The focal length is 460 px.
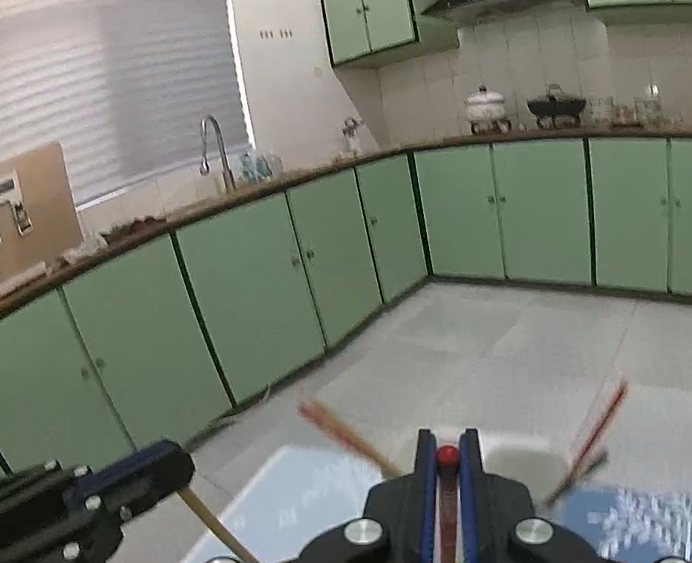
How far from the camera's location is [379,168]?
86.78 inches

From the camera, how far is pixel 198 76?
6.726 ft

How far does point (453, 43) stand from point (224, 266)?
6.221 ft

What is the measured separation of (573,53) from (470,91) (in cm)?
68.8

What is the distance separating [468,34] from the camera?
2.397 metres

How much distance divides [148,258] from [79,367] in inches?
16.35

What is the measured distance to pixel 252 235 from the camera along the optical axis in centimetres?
168.8

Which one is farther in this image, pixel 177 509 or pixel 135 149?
pixel 135 149

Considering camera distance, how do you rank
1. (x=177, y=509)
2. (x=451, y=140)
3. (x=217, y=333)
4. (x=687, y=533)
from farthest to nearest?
(x=451, y=140)
(x=217, y=333)
(x=177, y=509)
(x=687, y=533)

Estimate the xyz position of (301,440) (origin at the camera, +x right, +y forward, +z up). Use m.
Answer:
(-0.166, 1.475, -0.529)

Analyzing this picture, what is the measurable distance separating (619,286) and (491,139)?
92.2 centimetres

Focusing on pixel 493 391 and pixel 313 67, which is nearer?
pixel 493 391

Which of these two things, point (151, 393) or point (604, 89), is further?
point (604, 89)

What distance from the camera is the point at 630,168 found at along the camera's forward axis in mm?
1601

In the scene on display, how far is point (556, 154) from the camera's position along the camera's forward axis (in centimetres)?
181.4

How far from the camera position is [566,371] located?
1.436 meters

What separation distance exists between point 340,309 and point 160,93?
53.49 inches

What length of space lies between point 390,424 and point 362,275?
2.826 ft

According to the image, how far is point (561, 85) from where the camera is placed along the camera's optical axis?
2.140 m

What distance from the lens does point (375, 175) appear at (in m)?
2.186

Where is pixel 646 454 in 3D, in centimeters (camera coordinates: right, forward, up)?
(79.1, 95.9, -45.8)

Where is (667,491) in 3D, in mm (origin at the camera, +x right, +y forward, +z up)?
(773, 822, -512)

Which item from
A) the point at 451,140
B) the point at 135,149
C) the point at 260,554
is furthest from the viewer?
the point at 451,140
